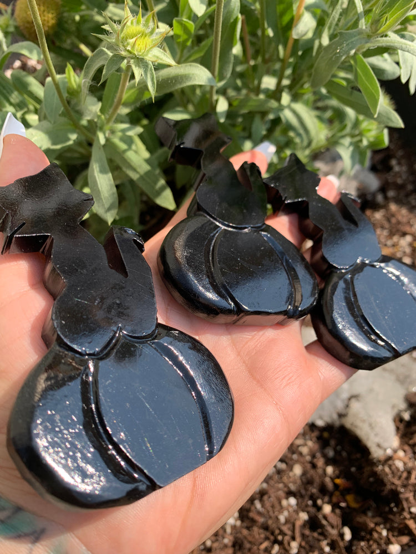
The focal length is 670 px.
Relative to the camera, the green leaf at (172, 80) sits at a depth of 27.3 centimetres.
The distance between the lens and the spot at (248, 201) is 28.7 centimetres.
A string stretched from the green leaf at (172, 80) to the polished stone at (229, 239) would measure 6.9 centimetres.
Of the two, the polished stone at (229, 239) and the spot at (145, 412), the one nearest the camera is the spot at (145, 412).
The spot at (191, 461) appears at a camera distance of 23.1 centimetres.
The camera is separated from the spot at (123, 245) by 25.2 centimetres.
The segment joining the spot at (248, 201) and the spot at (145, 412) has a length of 10.5 centimetres.
